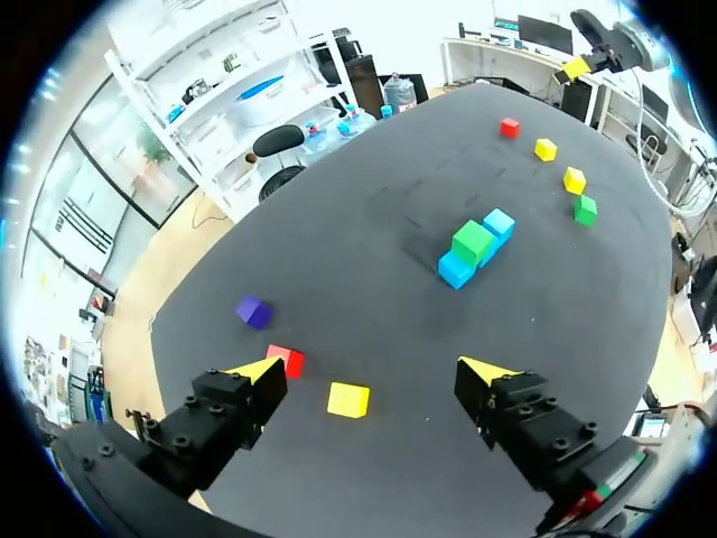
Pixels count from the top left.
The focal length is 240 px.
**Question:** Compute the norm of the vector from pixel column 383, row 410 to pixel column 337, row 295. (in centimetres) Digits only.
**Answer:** 14.2

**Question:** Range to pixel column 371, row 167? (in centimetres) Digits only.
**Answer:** 37.8

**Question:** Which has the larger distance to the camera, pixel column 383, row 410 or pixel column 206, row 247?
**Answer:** pixel column 206, row 247

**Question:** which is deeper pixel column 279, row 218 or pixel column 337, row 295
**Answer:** pixel column 279, row 218

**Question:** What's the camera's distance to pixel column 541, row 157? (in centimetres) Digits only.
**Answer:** 30.4

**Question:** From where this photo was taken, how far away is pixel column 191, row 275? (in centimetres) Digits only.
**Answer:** 37.4

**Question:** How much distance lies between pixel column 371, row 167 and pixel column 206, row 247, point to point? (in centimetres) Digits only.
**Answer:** 187.5

